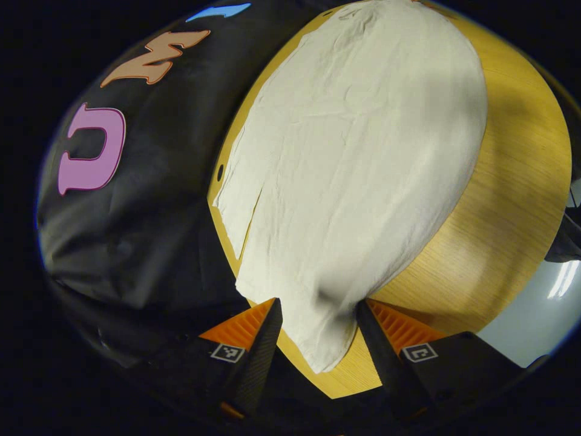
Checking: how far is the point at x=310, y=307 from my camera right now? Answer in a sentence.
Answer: The point at x=310, y=307 sits 175 millimetres from the camera.
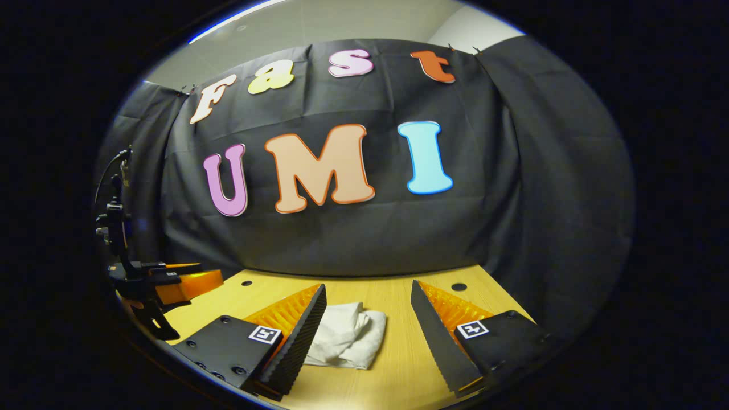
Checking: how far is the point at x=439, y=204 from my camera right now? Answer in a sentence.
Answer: The point at x=439, y=204 sits 593 millimetres from the camera.
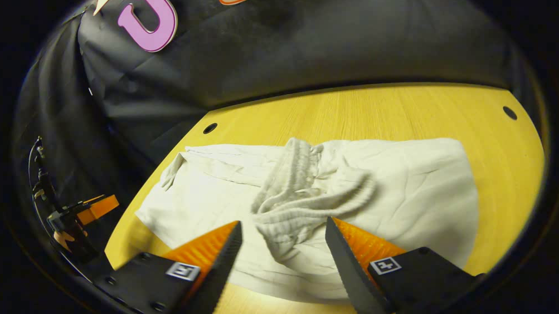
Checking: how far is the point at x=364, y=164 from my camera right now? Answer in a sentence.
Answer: The point at x=364, y=164 sits 220 millimetres from the camera.
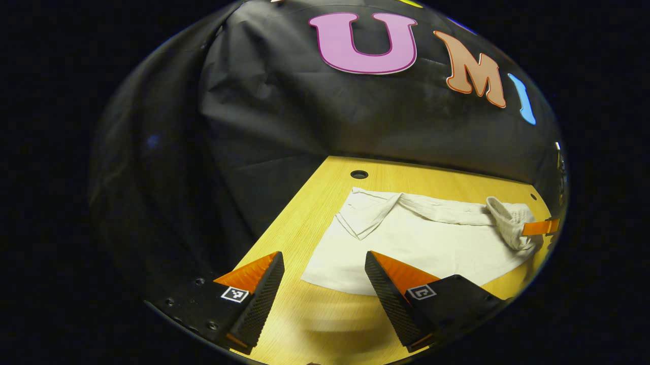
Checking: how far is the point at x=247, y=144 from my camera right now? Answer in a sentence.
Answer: The point at x=247, y=144 sits 507 millimetres from the camera.
